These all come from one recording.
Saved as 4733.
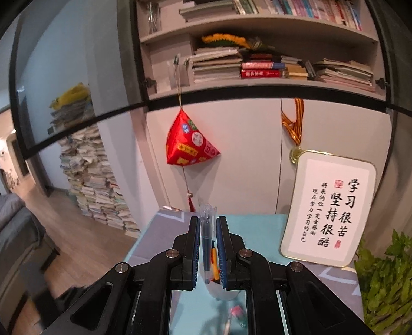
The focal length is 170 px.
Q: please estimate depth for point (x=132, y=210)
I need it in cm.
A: Roughly 84.9 cm
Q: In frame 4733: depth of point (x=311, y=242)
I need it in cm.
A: Roughly 28.2 cm
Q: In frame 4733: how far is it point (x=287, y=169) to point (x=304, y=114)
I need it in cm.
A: Roughly 21.7 cm
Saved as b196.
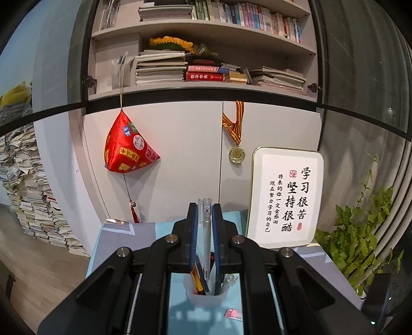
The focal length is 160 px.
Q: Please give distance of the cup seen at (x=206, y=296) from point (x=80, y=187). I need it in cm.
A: Roughly 58.3 cm
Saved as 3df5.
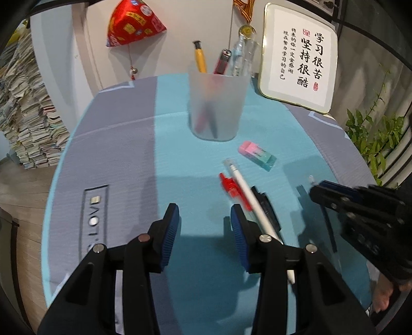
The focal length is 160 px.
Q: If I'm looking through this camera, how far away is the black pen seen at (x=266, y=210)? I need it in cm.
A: Roughly 15.0 cm
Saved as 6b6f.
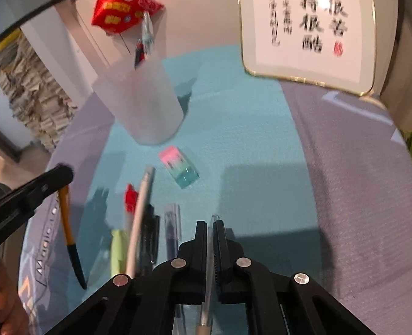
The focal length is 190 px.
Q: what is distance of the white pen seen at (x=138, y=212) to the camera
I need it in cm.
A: Roughly 15.8 cm
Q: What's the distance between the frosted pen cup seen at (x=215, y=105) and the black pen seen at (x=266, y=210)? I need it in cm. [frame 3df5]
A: Roughly 12.5 cm
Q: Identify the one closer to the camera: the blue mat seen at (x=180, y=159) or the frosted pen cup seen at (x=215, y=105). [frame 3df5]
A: The frosted pen cup
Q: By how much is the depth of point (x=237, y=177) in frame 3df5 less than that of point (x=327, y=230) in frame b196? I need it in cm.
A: 50.0 cm
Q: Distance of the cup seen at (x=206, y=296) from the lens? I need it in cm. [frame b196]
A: Roughly 16.4 cm
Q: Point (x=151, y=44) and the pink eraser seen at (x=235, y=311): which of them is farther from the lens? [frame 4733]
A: Point (x=151, y=44)
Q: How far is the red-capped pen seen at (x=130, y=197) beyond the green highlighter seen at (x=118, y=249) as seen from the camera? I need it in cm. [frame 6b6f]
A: Roughly 2.9 cm
